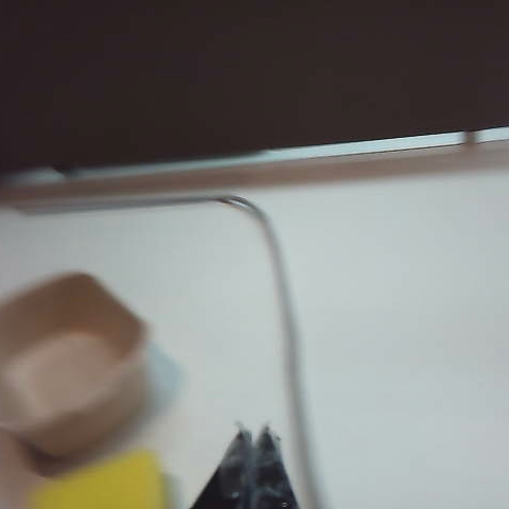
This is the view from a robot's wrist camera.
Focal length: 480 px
Relative to the lunch box near (57, 365), the gripper is on the right.
the sponge near (105, 481) is the destination; in depth from the camera, the lunch box near (57, 365) goes closer
The way the lunch box near (57, 365) must go, vertically in the frame, to land at the sponge near (105, 481) is down.
The correct sideways move for the gripper to avoid the sponge near (105, 481) is to the right.
